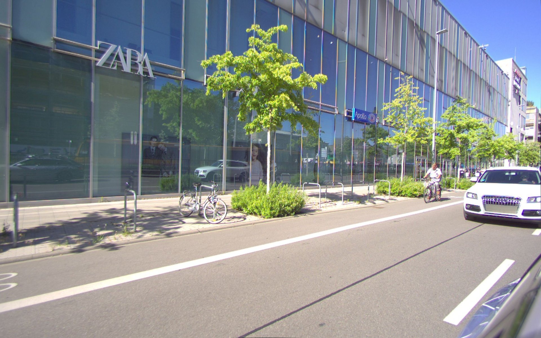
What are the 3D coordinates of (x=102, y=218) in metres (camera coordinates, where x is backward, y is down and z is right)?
(-7.15, 1.29, -4.20)

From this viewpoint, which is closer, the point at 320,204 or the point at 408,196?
the point at 320,204

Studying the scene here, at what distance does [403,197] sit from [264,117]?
8901 mm

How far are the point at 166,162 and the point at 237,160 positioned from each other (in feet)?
56.6

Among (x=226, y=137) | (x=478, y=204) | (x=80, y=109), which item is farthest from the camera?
(x=226, y=137)

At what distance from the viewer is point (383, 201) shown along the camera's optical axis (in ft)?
40.4

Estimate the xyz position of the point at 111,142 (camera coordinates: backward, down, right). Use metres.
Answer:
(-10.54, -0.83, -5.86)

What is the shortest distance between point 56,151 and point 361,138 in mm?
24339

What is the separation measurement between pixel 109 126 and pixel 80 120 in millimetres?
1548

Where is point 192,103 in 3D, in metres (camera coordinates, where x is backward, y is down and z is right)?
(-12.84, -2.75, -3.40)

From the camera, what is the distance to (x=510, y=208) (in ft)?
24.1

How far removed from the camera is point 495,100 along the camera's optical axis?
4282 cm

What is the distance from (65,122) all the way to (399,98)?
15.7 metres

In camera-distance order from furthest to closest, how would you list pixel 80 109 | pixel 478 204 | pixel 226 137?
pixel 226 137
pixel 80 109
pixel 478 204

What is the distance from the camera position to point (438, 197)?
14.4 metres

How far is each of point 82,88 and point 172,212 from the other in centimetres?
496

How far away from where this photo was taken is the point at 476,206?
7.92 m

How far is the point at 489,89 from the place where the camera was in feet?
133

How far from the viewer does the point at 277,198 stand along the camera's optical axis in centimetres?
845

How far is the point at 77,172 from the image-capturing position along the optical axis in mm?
8901

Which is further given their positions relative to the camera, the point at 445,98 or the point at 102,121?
the point at 445,98

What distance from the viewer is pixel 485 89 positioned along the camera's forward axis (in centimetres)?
3879

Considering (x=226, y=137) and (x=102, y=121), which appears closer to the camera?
(x=102, y=121)
